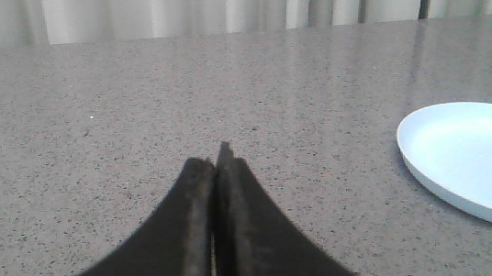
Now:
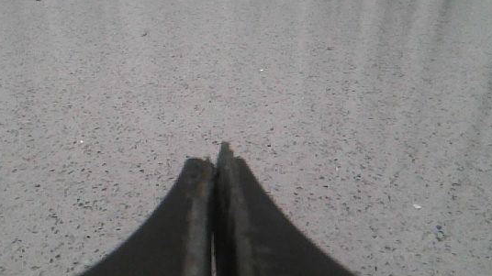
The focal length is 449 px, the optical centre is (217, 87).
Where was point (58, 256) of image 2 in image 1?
out of view
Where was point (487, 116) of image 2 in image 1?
[381, 194]
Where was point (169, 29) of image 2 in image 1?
[108, 123]
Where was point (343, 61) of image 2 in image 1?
[265, 144]
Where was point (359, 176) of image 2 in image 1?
out of view
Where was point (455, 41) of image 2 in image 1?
[358, 107]
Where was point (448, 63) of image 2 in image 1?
[352, 134]
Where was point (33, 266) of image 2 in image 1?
out of view
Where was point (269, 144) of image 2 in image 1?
hidden
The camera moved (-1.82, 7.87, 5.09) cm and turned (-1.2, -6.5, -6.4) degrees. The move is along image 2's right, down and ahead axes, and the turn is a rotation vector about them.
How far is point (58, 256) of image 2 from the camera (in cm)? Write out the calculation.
Match in image 1: out of view, so can't triangulate
Estimated depth ≈ 19.5 cm
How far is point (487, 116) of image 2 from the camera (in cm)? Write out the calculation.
Match in image 1: (381, 194)
Lens distortion: small
Corrected for the turn = (381, 194) rotated by (1.2, 6.5, 6.4) degrees = (427, 210)
Parallax in y = 210 - 116 = 94 px
Pixels from centre = 210 - 87 = 123 px
Depth = (focal length × move down - pixels from centre × move ahead) / parallax = (449 × 7.87 - 123 × 5.09) / 94 = (3533.63 - 626.07) / 94 = 2907.56 / 94 = 30.9 cm
